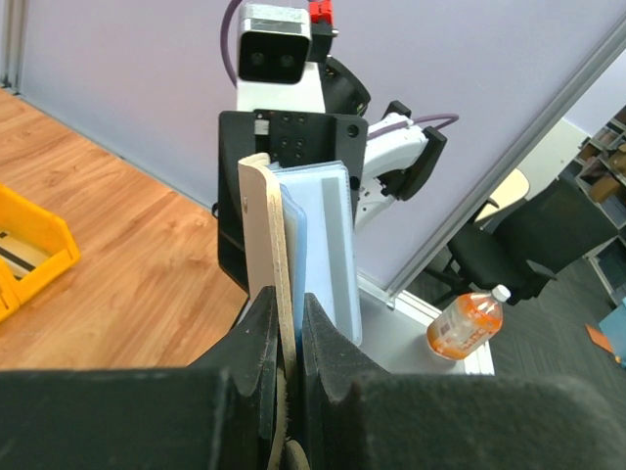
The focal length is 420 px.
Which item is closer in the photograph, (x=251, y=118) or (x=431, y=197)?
(x=251, y=118)

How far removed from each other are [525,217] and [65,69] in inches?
99.06

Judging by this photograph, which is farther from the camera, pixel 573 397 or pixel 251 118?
pixel 251 118

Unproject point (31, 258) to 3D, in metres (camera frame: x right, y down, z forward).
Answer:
(-0.430, 0.035, 0.621)

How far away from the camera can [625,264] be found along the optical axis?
4.713 m

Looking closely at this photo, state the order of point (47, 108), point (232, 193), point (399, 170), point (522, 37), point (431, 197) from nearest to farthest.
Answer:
1. point (232, 193)
2. point (399, 170)
3. point (522, 37)
4. point (431, 197)
5. point (47, 108)

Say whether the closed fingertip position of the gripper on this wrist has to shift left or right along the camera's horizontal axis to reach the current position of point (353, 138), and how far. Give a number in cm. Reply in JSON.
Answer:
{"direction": "right", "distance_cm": 3.2}

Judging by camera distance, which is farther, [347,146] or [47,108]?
[47,108]

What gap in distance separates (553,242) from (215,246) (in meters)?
2.199

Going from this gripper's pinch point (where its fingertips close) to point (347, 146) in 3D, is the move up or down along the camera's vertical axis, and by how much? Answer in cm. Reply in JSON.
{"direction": "up", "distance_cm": 7.4}

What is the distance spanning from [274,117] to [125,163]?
2.798 feet

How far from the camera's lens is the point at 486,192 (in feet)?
2.803

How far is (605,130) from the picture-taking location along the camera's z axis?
6222 millimetres

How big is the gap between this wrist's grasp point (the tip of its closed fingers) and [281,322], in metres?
0.040

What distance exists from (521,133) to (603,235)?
6.138 feet

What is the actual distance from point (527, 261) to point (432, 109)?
1.751 m

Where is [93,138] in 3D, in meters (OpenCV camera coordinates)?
(-0.531, -0.233, 0.994)

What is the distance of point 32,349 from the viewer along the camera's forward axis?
1.758 feet

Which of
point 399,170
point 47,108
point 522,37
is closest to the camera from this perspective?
point 399,170

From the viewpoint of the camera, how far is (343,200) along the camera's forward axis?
0.202 m

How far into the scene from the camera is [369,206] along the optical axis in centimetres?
61.1

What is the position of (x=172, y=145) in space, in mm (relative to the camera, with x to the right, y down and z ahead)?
(-323, -205, 956)

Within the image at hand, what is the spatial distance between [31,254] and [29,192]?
0.158 m

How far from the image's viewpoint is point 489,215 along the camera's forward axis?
267.1 cm

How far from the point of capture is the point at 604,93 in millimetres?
3013

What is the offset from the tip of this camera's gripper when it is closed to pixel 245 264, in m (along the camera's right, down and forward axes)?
(-0.036, -0.001, 0.118)

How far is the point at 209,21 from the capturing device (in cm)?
80.5
